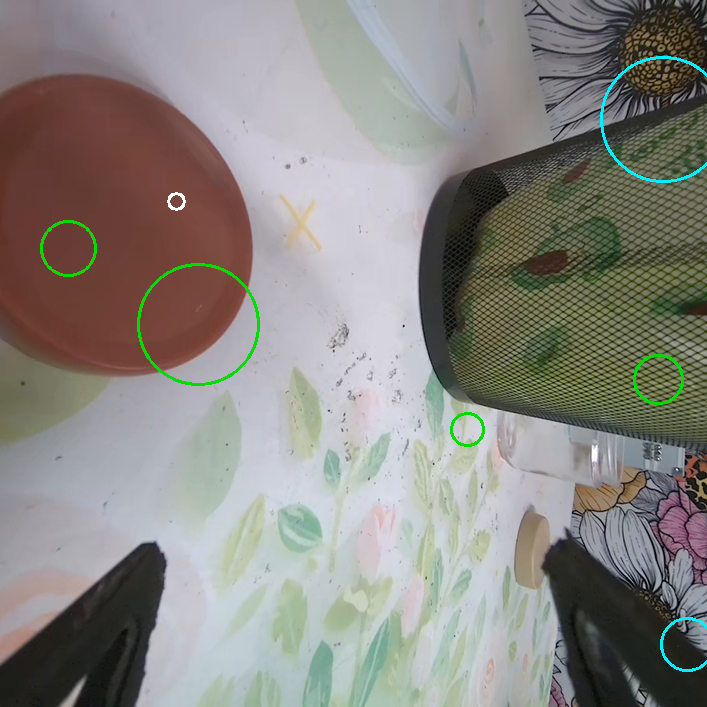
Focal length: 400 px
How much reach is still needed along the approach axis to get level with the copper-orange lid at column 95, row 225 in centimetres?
4.7 centimetres.
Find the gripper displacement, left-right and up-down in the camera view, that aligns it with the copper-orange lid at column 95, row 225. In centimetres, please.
7.2 centimetres left and 6.6 centimetres up should do it.
